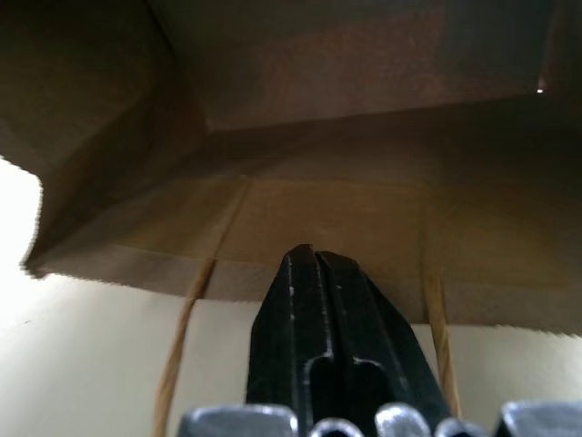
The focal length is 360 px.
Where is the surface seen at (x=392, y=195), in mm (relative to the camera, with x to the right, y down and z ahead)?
(38, -8, 129)

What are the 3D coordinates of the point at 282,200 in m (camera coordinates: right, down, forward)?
(-0.002, -0.007, 0.140)

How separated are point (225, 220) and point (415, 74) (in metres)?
0.11

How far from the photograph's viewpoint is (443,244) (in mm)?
99

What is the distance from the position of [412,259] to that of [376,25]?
0.11 meters

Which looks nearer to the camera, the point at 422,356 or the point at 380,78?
the point at 422,356

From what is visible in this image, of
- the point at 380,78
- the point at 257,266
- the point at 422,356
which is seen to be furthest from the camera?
the point at 380,78

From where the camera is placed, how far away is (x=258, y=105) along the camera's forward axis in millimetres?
193

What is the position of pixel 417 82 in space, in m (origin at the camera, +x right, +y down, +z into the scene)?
(0.061, -0.063, 0.166)

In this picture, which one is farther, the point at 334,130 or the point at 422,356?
the point at 334,130

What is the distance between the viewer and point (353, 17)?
15.6 cm

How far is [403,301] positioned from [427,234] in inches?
1.06

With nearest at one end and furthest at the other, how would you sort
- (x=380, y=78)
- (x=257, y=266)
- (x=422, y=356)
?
(x=422, y=356)
(x=257, y=266)
(x=380, y=78)

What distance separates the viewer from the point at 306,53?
0.17 m

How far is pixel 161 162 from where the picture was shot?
17.2 cm

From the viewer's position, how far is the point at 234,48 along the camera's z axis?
0.18 m

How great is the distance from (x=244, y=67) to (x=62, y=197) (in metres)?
0.11

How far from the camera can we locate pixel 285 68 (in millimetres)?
177

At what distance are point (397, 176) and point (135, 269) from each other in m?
0.10

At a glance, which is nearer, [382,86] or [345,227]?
[345,227]

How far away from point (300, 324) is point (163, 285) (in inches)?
2.59

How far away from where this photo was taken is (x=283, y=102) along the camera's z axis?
18.9 centimetres

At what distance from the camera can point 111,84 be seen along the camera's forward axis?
14.5cm
